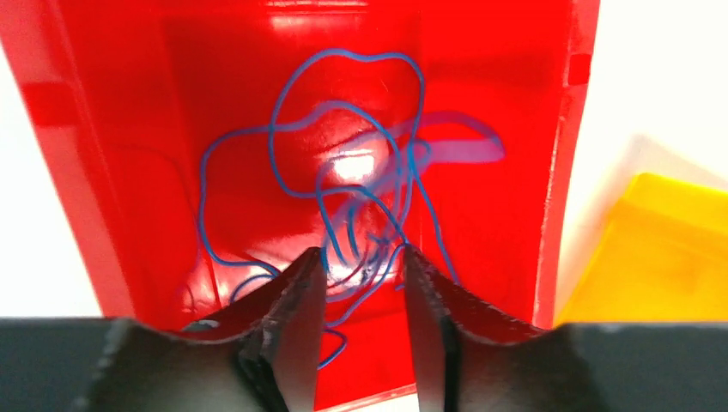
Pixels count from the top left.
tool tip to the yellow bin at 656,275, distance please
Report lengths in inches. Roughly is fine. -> roughly 6 in
